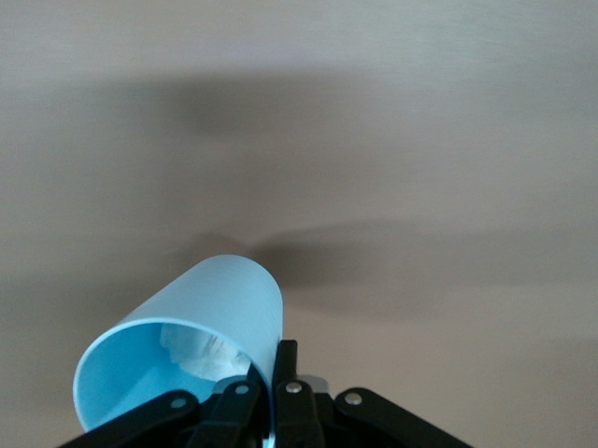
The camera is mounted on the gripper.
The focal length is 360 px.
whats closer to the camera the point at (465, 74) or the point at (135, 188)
the point at (465, 74)
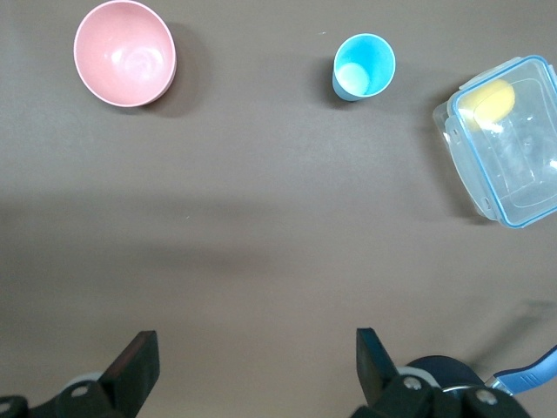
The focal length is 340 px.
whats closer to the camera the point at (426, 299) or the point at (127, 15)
the point at (127, 15)
